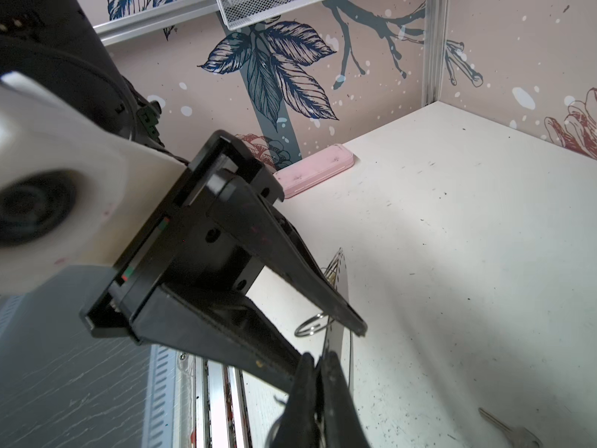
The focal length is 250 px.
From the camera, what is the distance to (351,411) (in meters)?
0.066

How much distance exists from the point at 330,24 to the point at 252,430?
2.514 feet

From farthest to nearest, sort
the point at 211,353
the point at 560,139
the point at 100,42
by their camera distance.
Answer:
the point at 560,139 > the point at 100,42 > the point at 211,353

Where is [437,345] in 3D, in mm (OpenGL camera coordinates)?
(178, -144, -309)

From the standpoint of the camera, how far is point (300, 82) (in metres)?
0.661

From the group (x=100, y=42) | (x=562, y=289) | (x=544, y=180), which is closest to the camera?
(x=100, y=42)

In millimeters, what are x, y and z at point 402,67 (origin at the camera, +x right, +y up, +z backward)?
(307, 433, -712)

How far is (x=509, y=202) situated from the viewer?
41.6 centimetres

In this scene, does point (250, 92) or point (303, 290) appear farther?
point (250, 92)

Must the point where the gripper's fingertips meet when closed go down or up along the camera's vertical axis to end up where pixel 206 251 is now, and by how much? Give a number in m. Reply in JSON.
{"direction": "up", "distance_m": 0.037}

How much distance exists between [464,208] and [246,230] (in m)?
0.465

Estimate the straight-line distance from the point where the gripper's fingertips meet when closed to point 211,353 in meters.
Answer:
0.042

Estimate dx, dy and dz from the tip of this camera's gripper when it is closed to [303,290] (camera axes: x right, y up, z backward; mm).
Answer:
(-5, 23, -10)

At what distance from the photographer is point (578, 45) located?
41.7 centimetres

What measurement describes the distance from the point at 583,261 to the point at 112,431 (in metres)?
0.680

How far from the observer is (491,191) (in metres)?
0.444

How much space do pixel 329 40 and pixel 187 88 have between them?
364mm

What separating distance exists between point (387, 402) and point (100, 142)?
0.343 metres

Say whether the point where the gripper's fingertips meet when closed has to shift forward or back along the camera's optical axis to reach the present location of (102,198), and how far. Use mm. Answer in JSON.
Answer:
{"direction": "back", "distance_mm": 17}

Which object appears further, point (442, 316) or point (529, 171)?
point (529, 171)

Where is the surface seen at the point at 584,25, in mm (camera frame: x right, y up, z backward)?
(509, 331, -400)

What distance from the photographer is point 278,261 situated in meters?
0.107

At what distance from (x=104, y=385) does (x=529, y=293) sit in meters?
0.630

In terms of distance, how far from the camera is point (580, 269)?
1.023 feet

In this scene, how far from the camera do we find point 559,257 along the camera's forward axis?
33.1 cm

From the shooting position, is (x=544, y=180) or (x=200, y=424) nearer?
(x=200, y=424)

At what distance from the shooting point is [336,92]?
2.300 feet
